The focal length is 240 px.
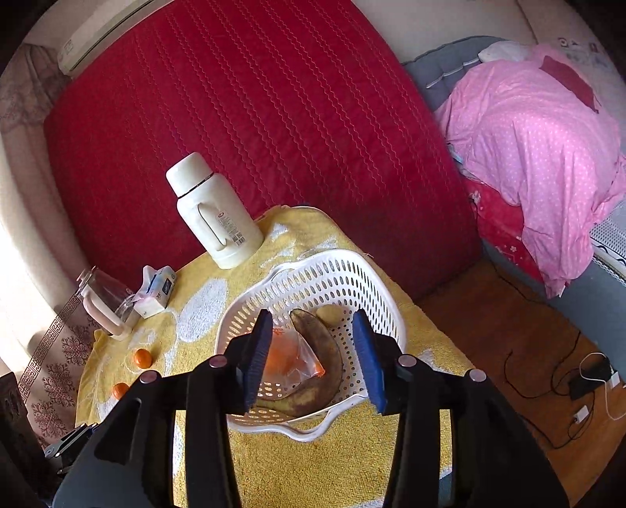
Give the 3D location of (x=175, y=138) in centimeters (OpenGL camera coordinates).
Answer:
(-54.0, 47.3, -76.7)

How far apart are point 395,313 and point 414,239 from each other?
880 mm

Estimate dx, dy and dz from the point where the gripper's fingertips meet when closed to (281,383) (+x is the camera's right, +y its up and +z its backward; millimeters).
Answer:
(-27, -77, -62)

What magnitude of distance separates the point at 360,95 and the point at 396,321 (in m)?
0.95

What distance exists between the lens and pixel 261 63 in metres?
0.72

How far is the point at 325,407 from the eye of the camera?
0.613ft

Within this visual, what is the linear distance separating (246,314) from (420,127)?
3.254 feet

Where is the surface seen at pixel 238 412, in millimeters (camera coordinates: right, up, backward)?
(-26, -56, -70)

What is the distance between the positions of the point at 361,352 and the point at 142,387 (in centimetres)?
9.2

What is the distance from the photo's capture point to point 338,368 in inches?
7.82

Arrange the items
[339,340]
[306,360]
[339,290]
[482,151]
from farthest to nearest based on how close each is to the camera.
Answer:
[482,151]
[339,290]
[339,340]
[306,360]

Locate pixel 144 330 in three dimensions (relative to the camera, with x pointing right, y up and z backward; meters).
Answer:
(-0.398, -0.179, -0.457)

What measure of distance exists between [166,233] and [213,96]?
592 millimetres

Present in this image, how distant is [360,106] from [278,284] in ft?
2.81

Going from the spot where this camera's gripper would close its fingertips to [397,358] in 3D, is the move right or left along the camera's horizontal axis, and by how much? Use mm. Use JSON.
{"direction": "right", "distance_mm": 33}

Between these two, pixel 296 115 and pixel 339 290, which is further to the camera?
pixel 296 115

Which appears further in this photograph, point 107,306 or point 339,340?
point 107,306

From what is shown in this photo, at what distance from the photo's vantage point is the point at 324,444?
0.16 meters

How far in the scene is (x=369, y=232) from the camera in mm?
927

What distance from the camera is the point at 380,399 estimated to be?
0.07m

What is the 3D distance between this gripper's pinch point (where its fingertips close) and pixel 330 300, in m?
0.14

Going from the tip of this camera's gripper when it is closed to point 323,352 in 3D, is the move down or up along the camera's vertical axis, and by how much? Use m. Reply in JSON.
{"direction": "down", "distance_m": 0.051}

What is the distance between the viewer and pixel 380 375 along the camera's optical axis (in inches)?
3.01

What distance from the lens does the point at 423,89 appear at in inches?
37.16

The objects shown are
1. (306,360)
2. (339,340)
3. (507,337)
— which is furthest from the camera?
(507,337)

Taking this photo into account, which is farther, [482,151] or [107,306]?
[482,151]

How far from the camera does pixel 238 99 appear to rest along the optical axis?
761mm
